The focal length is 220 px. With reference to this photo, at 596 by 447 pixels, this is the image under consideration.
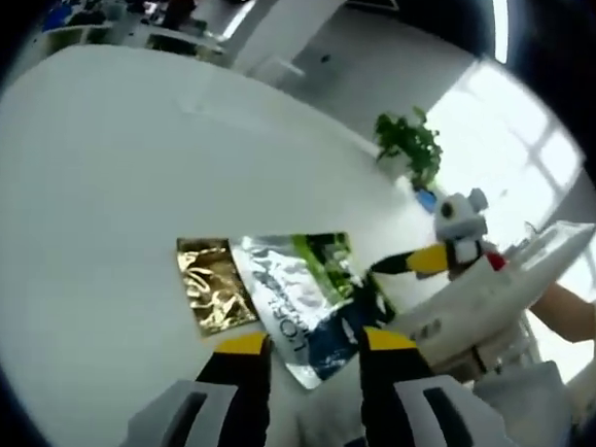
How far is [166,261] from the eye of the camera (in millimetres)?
120

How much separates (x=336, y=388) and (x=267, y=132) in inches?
15.59

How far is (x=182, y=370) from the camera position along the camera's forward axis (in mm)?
81

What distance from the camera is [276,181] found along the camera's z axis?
0.882 feet

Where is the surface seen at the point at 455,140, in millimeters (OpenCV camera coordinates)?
(1653, -909, 1763)

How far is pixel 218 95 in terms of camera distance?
15.76 inches

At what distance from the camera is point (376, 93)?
7.331 feet

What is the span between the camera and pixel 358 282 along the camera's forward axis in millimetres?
213

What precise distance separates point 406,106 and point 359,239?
2514 mm

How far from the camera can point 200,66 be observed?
1.797 ft

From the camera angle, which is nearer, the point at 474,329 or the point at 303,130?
the point at 474,329

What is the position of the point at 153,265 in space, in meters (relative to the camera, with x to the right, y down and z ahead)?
(-0.089, 0.025, 0.112)

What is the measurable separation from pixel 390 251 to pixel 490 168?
228.5 cm

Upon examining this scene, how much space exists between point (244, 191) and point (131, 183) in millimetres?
114

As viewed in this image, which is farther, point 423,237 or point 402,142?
point 402,142

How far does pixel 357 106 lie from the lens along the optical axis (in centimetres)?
241.3

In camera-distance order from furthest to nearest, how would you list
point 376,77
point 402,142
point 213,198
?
1. point 376,77
2. point 402,142
3. point 213,198
